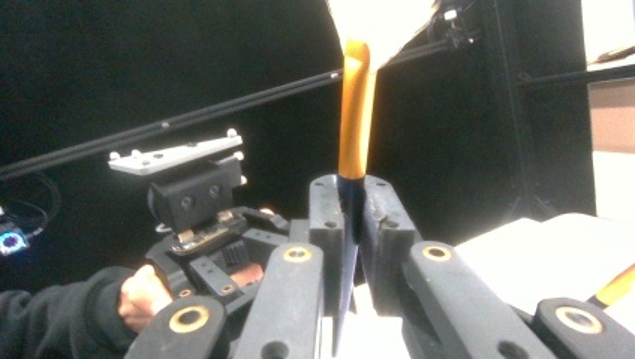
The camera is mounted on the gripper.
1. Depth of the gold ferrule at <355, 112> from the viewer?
8.4 centimeters
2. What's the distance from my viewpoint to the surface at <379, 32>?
7.6 centimeters
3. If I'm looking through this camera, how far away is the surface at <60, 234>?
111.5 centimeters
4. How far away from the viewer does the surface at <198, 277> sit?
17.9 centimeters
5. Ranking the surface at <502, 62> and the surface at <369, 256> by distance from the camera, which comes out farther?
the surface at <502, 62>
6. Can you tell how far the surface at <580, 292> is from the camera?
38.3 centimeters
